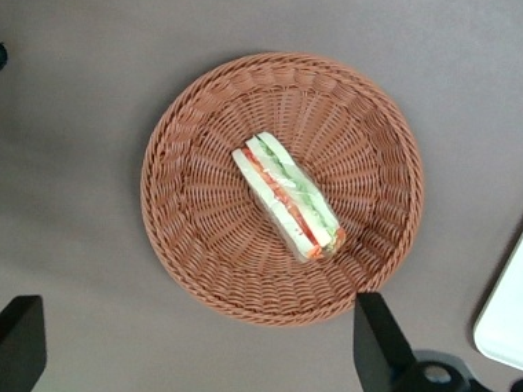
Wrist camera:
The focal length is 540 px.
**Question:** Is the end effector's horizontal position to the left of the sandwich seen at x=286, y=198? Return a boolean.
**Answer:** true

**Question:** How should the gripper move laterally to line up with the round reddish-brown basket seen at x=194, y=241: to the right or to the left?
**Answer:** left

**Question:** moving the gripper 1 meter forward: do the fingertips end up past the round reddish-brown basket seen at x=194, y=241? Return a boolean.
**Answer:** true

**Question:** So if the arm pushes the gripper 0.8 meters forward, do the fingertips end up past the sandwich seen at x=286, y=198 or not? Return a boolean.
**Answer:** true

